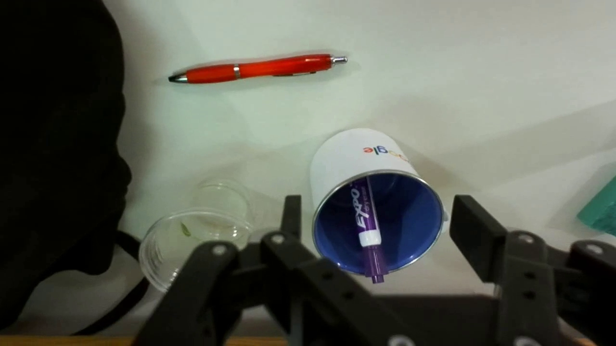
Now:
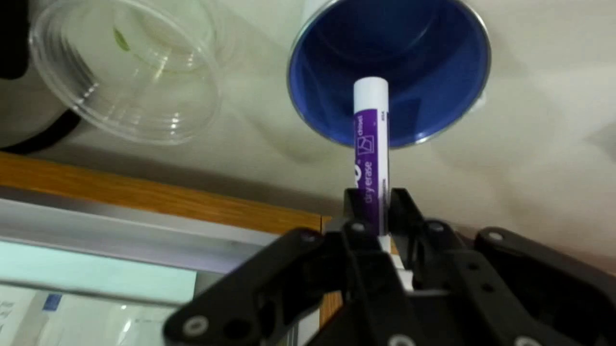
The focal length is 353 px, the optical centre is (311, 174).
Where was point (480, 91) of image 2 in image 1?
[442, 218]
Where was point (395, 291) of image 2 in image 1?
on the gripper
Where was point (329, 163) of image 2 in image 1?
hidden
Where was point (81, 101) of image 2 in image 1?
[164, 281]
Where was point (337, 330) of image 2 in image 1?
on the gripper
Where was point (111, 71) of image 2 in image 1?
[179, 253]
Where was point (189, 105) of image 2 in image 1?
hidden
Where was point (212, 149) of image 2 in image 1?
hidden
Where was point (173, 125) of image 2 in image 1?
hidden
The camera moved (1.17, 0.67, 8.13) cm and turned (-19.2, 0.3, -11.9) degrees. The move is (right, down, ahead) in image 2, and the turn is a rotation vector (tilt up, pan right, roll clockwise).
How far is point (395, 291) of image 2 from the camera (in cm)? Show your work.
In image 1: it moves with the camera, so can't triangulate
Depth by eye ≈ 8.7 cm
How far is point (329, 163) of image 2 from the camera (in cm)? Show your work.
In image 1: hidden, so can't triangulate
Depth by eye ≈ 34.3 cm
